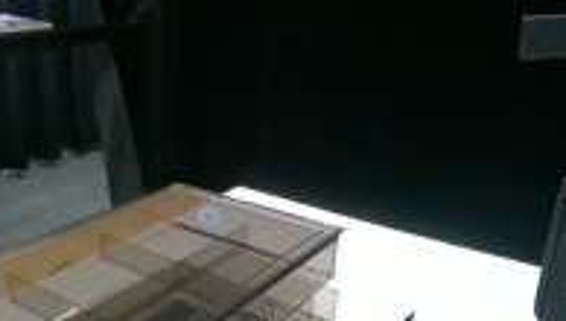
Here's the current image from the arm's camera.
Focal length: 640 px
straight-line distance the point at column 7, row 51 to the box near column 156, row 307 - 1.11 m
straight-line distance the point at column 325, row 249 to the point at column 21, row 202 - 2.04 m
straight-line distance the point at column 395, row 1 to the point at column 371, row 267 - 0.81 m
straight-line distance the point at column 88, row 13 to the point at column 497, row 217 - 1.98 m
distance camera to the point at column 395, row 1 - 1.27 m
